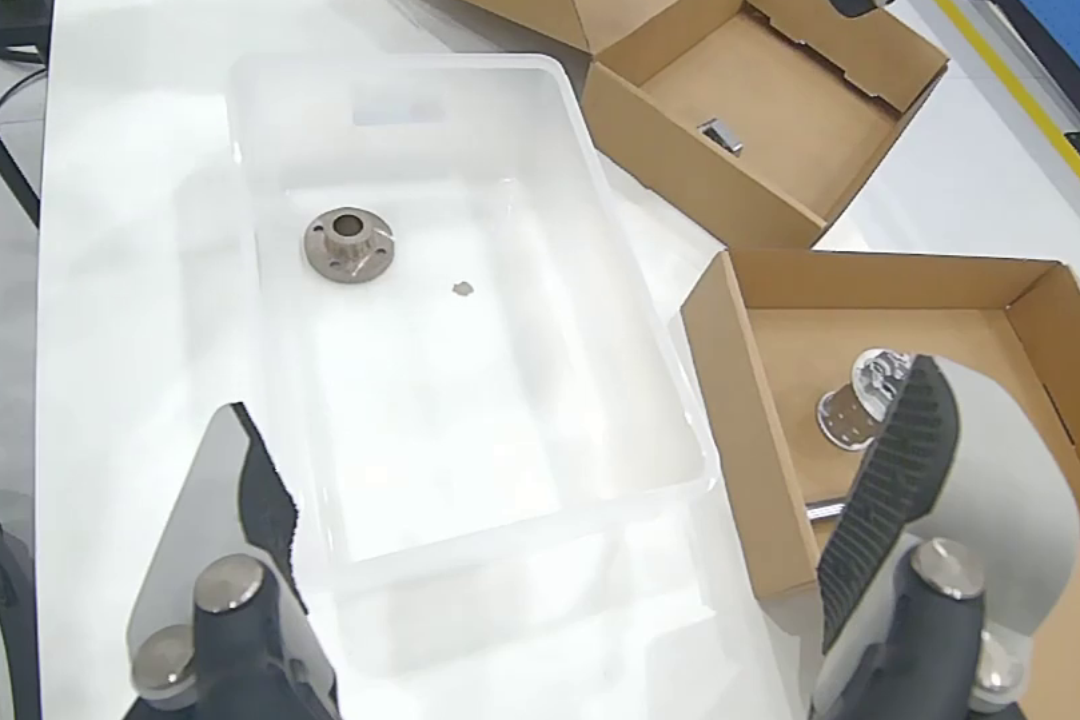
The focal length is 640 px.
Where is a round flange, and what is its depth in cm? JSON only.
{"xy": [351, 247], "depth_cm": 39.0}
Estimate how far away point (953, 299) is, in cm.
52.8
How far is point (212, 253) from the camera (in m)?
0.38
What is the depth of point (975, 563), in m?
0.08
